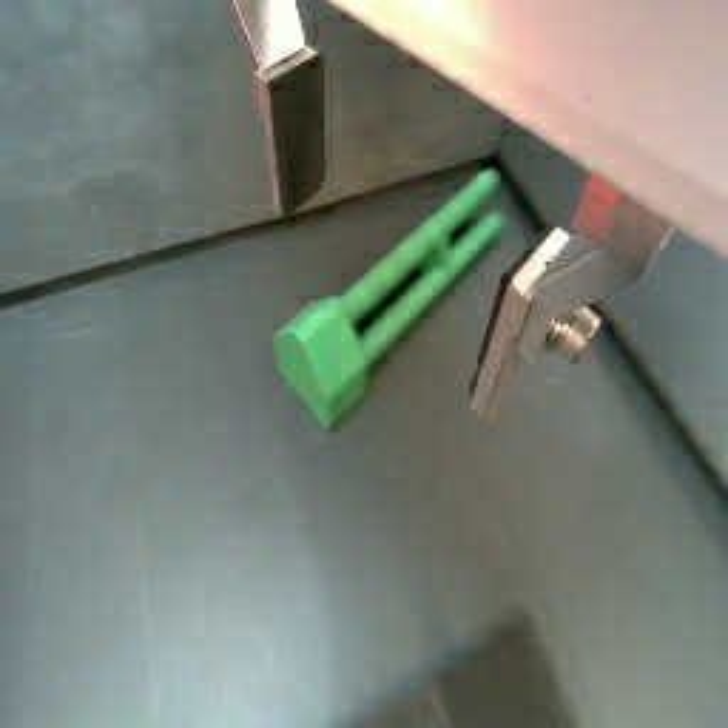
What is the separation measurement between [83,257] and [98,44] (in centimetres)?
8.6

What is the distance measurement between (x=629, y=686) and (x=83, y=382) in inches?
10.48

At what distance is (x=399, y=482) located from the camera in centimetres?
20.6

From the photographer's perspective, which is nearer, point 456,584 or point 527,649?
point 527,649

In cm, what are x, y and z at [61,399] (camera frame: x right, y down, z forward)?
(-14.8, 1.2, 22.2)

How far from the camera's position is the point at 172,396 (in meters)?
0.224

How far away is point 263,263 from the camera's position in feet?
0.876

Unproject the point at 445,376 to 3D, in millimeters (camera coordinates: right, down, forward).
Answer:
(47, 4, 232)

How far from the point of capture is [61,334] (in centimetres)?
24.1

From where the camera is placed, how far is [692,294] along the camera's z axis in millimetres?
217

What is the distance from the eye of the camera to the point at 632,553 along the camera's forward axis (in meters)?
0.192

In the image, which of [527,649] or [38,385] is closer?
[527,649]

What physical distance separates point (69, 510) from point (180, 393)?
61 millimetres

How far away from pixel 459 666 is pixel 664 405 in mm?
152

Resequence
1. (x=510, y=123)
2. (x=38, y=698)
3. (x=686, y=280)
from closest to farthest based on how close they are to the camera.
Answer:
1. (x=38, y=698)
2. (x=686, y=280)
3. (x=510, y=123)

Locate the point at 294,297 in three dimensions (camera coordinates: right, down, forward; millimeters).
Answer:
(-35, -30, 255)

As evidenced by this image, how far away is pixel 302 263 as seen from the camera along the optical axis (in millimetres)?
268

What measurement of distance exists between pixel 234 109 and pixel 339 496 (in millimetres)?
178

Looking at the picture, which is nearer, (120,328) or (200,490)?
(200,490)

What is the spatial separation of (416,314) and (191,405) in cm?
12.1

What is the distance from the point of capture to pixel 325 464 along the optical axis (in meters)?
0.209

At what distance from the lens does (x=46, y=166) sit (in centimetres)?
23.9

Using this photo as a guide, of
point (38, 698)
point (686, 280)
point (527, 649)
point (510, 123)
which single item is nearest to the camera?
point (527, 649)
